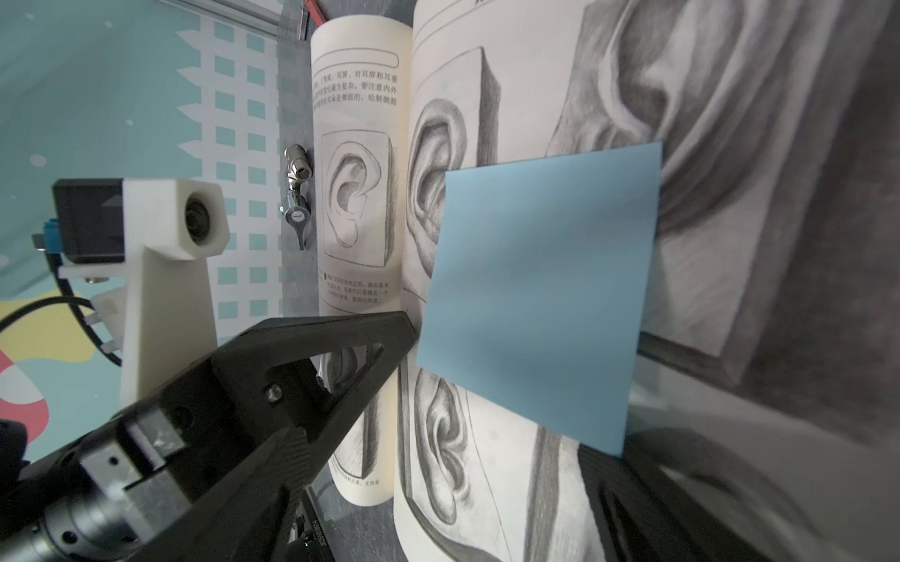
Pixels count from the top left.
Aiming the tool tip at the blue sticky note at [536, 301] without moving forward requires 3.0 cm right and 3.3 cm up.
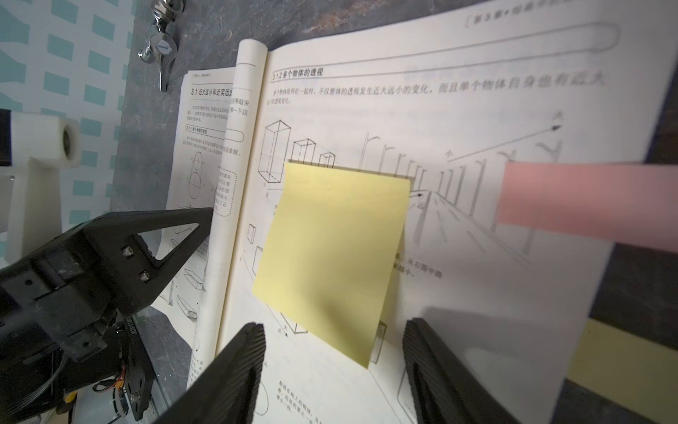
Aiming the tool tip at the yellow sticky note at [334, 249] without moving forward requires 0.1 cm left and 1.4 cm up.
